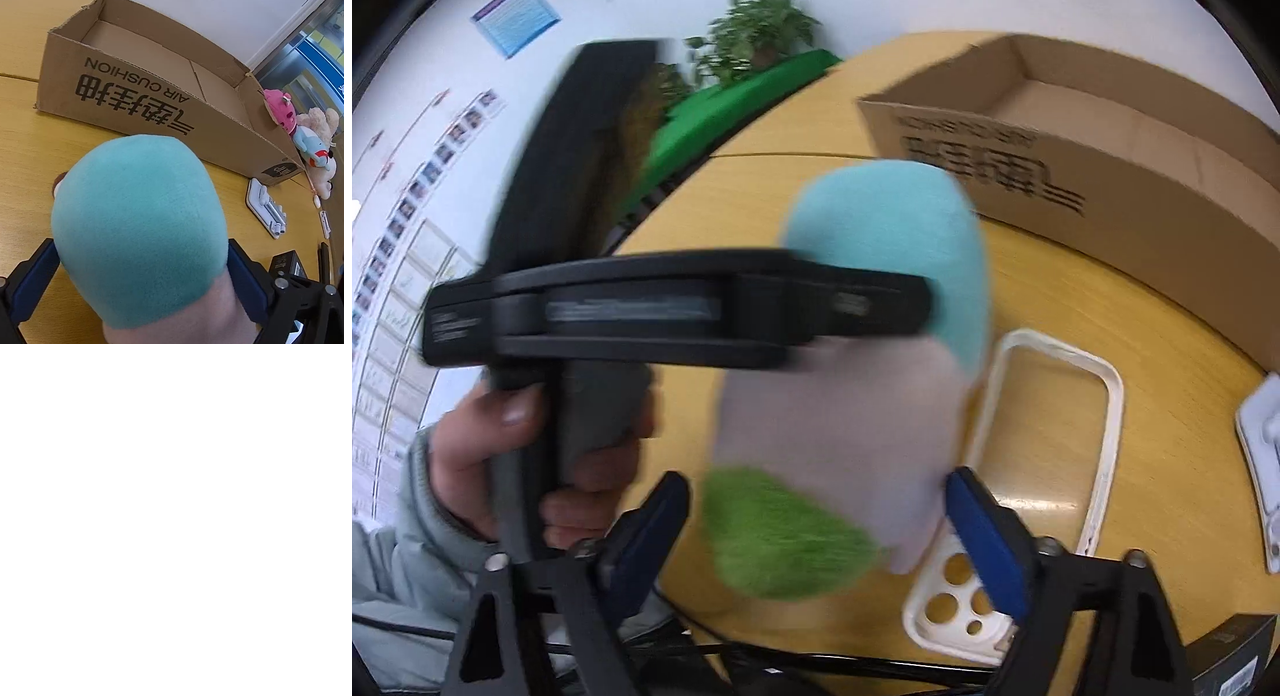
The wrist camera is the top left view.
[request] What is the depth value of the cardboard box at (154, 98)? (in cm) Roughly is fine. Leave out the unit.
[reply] 16
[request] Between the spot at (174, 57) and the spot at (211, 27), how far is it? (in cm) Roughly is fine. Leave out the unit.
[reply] 59
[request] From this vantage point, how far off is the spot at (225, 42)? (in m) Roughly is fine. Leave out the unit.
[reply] 0.84
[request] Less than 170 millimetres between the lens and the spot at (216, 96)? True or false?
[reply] False.
